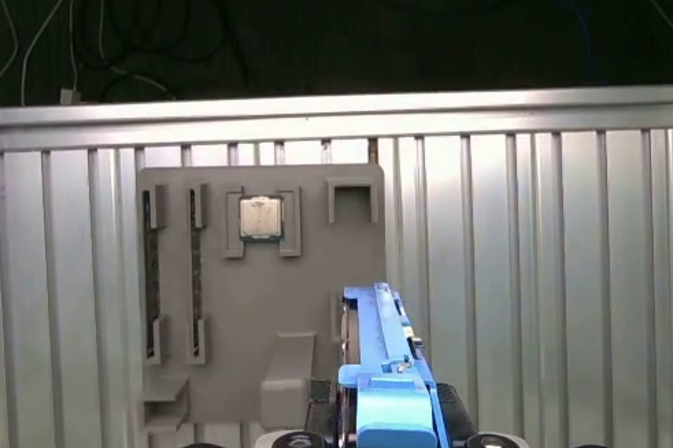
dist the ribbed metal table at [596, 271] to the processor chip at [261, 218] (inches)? ~11.5 inches
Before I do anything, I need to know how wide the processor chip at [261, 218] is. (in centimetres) 3.5 centimetres, roughly.
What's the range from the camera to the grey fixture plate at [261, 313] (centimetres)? Estimated at 45.5 centimetres.
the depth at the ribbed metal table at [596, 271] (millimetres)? That's 470 millimetres.
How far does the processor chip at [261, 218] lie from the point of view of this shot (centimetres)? I'd say 44.3 centimetres.
